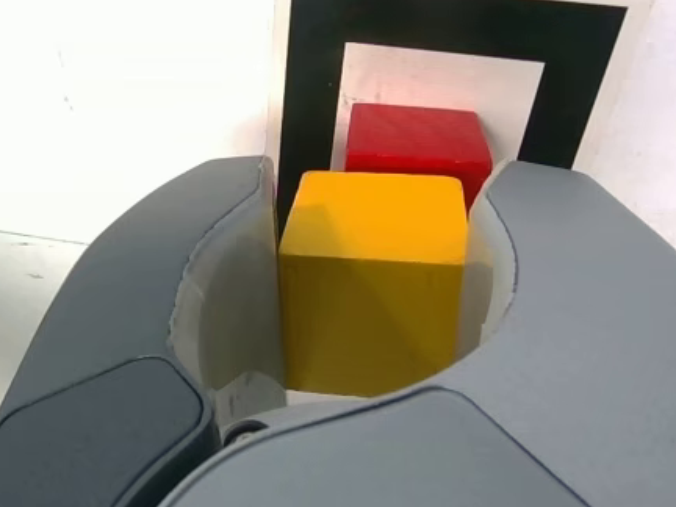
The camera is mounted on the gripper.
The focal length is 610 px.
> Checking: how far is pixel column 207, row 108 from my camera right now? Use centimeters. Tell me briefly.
Pixel column 207, row 108 is at a depth of 20.4 cm.
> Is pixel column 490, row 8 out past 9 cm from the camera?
Yes.
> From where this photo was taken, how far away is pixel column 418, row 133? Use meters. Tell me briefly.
The camera sees pixel column 418, row 133 at a depth of 0.182 m.
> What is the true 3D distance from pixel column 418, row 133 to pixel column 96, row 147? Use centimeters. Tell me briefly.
Between pixel column 418, row 133 and pixel column 96, row 147, the distance is 11.7 cm.
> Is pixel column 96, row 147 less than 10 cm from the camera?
No.
